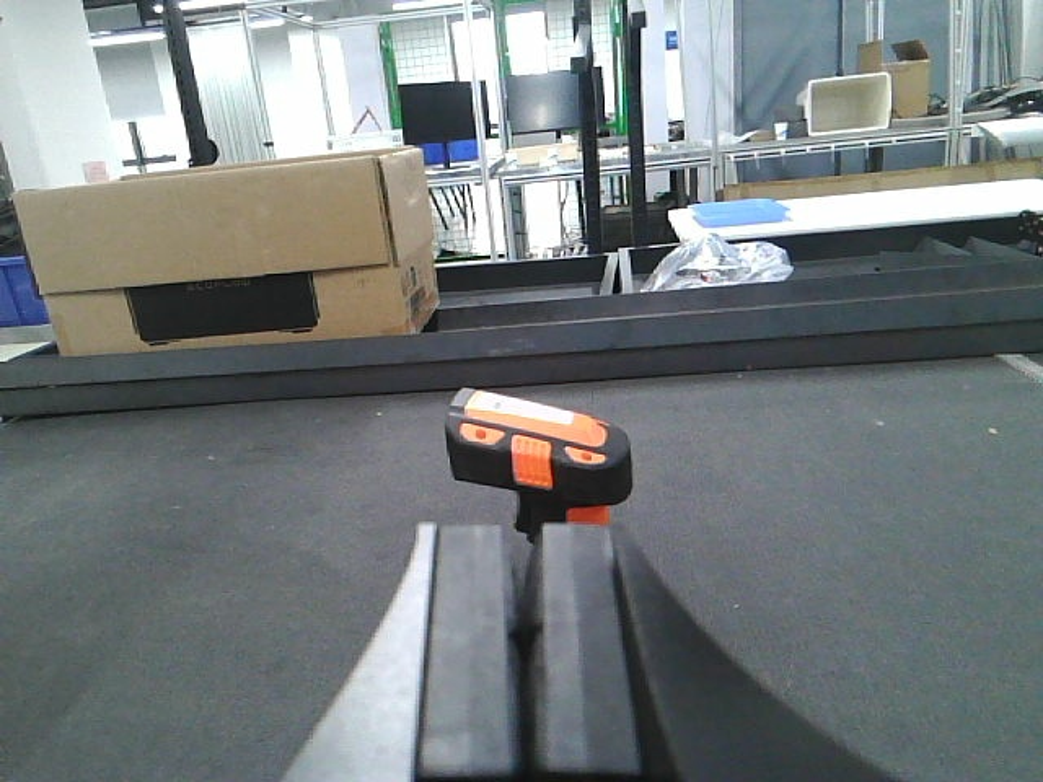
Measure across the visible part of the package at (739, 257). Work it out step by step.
Physical size ~ 26.6 cm
Opposite edges: (658, 264), (786, 253)
Size in pixels = sqrt((786 - 658)**2 + (264 - 253)**2) = 128 px
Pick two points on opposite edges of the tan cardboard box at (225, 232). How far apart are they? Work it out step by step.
Physical size ~ 22.8 cm
Opposite edges: (219, 166), (236, 343)
Size in pixels = sqrt((236 - 219)**2 + (343 - 166)**2) = 178 px
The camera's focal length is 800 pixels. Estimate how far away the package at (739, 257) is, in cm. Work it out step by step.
Distance = focal length * physical size / size in pixels = 800 * 26.6 / 128 = 166.2 cm
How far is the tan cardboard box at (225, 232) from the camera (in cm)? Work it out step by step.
Distance = focal length * physical size / size in pixels = 800 * 22.8 / 178 = 102.5 cm
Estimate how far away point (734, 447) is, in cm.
78.3
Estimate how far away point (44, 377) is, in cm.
107.2
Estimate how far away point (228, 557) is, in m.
0.686
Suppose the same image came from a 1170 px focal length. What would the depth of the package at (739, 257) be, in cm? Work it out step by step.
Distance = focal length * physical size / size in pixels = 1170 * 26.6 / 128 = 243.1 cm
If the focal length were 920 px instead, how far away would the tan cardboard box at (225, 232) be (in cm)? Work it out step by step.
Distance = focal length * physical size / size in pixels = 920 * 22.8 / 178 = 117.8 cm
